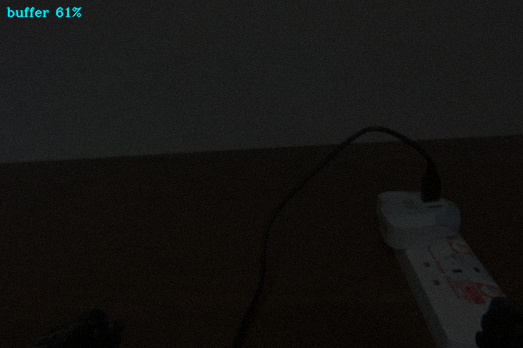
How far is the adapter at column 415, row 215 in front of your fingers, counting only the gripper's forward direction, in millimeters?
about 226 millimetres
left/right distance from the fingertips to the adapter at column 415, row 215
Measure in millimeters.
right by 114 millimetres
